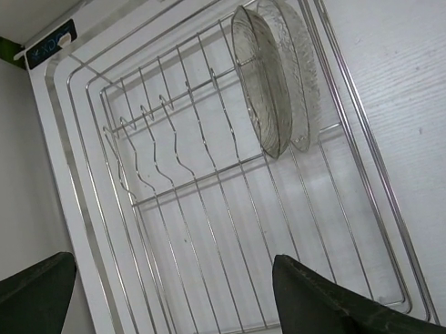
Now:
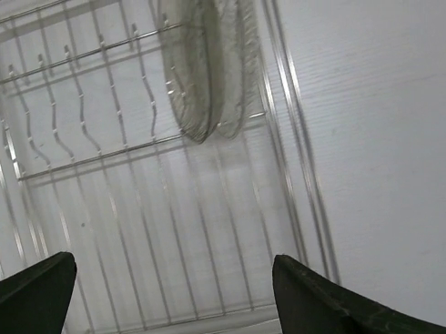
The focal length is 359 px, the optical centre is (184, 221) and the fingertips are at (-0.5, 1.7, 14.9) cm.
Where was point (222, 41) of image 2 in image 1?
[280, 69]
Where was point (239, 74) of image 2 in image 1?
[300, 93]
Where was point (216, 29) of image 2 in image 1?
[274, 61]
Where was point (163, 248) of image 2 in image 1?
[255, 258]
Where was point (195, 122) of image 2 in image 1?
[274, 141]
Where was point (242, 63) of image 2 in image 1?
[302, 83]
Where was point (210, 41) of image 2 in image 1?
[269, 73]
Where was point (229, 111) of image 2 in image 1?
[299, 128]
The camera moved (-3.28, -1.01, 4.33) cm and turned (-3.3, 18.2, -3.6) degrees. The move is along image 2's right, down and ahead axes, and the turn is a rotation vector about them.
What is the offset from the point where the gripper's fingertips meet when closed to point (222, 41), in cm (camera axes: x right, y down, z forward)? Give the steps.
Same point in image 1: (280, 69)
Lens distortion: small
Without the rotation = (280, 69) rotated by (3.3, -18.2, 3.6) degrees = (175, 53)
Shift in x = 175 - 222 = -47 px
Pixels from centre = 175 - 184 = -9 px
Depth = (focal length × move right - pixels from centre × move ahead) / shift = (359 × (-3.28) - (-9) × 4.33) / (-47) = (-1177.52 - (-38.97)) / (-47) = -1138.55 / (-47) = 24.2 cm
Right of the camera = (x - centre x) × depth / focal length = (222 - 184) × 24.2 / 359 = 2.6 cm
Down from the camera = (y - centre y) × depth / focal length = (41 - 221) × 24.2 / 359 = -12.1 cm
Offset = (right, down, depth) - fingertips = (2.6, -12.1, 24.2) - (-0.5, 1.7, 14.9) = (3.1, -13.8, 9.3) cm
Between the fingers? no
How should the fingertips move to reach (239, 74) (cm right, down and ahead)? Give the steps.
Same point in image 1: (300, 93)
Lens distortion: small
Without the rotation = (300, 93) rotated by (3.3, -18.2, 3.6) degrees = (191, 80)
Shift in x = 191 - 239 = -48 px
Pixels from centre = 191 - 184 = 7 px
Depth = (focal length × move right - pixels from centre × move ahead) / shift = (359 × (-3.28) - 7 × 4.33) / (-48) = (-1177.52 - 30.31) / (-48) = -1207.83 / (-48) = 25.2 cm
Right of the camera ≈ 3.9 cm
Down from the camera ≈ -10.5 cm
Offset = (right, down, depth) - fingertips = (3.9, -10.5, 25.2) - (-0.5, 1.7, 14.9) = (4.4, -12.2, 10.3) cm
Between the fingers? no
